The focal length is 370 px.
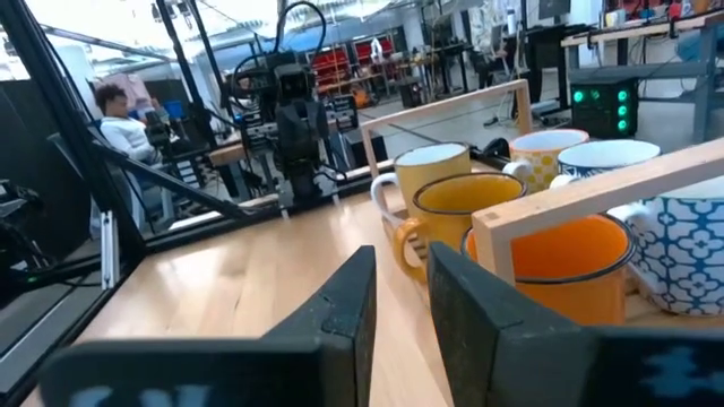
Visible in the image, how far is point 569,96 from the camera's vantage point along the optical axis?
363.6cm

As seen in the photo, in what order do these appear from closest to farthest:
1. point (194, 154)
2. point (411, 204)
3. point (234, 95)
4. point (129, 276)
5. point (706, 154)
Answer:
point (706, 154), point (411, 204), point (234, 95), point (129, 276), point (194, 154)

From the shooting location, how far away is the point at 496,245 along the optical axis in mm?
159

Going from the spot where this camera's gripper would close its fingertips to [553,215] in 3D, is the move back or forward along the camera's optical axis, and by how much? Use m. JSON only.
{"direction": "forward", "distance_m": 0.048}

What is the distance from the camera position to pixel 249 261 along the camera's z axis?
0.592m

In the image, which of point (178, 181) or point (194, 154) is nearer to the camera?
point (178, 181)

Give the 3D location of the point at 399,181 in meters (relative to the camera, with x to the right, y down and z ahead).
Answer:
(0.047, -0.029, 0.457)

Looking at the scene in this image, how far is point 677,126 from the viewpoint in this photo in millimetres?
2982

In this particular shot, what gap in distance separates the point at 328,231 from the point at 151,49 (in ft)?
15.007

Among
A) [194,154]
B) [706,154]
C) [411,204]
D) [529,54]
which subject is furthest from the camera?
[529,54]

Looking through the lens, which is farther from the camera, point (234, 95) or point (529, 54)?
point (529, 54)

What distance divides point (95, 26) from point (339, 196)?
14.891ft

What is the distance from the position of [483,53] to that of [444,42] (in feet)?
2.229

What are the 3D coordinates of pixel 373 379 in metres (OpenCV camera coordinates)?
(0.010, 0.148, 0.311)

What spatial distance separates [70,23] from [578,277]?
508.5 cm

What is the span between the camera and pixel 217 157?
194.0cm

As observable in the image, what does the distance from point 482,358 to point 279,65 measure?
61.0cm

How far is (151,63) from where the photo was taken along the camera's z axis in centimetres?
412.7

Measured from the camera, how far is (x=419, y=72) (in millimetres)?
4970

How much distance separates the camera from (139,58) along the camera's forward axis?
160.89 inches

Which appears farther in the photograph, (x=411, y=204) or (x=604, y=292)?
(x=411, y=204)

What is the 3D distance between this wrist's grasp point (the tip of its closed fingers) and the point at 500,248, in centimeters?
7.0

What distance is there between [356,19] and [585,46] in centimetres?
268.1

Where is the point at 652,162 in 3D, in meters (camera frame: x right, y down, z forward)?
(0.137, -0.020, 0.172)

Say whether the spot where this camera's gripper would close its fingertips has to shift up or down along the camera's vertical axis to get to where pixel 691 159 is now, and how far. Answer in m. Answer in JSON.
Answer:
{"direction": "up", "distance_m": 0.039}

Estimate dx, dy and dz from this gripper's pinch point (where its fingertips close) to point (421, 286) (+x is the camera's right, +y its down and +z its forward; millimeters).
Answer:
(55, 72, 299)

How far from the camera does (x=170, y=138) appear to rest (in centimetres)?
214.5
